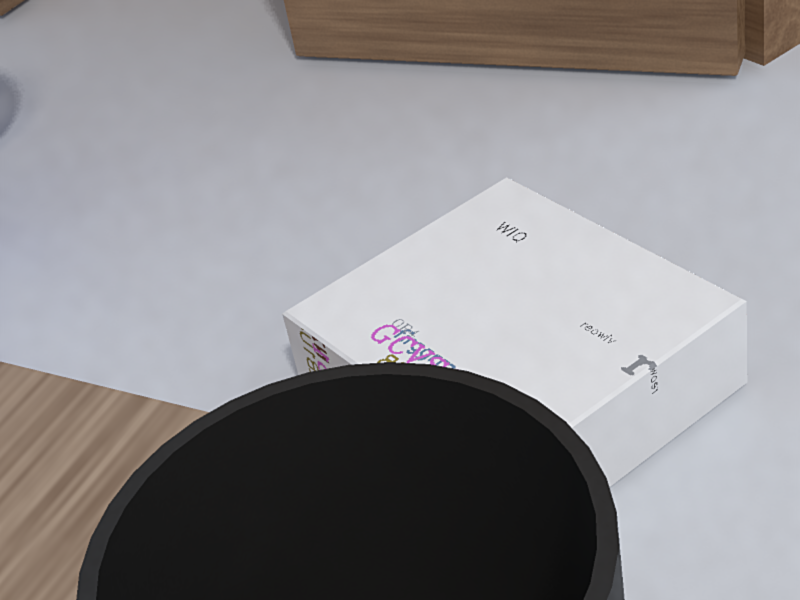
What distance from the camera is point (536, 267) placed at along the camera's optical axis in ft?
1.165

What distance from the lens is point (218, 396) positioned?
14.91 inches

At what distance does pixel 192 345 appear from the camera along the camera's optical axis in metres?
0.398

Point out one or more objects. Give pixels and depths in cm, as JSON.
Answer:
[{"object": "box", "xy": [540, 320], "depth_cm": 33.9}]

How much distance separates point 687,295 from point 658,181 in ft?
0.308

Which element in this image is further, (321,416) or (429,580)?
(429,580)

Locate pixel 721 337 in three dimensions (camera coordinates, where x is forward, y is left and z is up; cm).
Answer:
(33.3, -7.5, -0.9)

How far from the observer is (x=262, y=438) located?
0.240m

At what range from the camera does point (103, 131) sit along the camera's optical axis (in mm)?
501

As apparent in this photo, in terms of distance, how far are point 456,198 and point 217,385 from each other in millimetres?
100

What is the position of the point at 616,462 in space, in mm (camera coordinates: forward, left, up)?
(327, -50, -37)

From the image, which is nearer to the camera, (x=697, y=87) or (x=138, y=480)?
(x=138, y=480)

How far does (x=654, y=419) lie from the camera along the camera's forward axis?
0.330 m

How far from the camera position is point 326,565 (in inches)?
10.32

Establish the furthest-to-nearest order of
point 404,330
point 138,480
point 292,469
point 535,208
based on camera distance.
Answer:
point 535,208, point 404,330, point 292,469, point 138,480

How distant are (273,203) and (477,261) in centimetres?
10.7

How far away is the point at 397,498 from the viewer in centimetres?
25.4
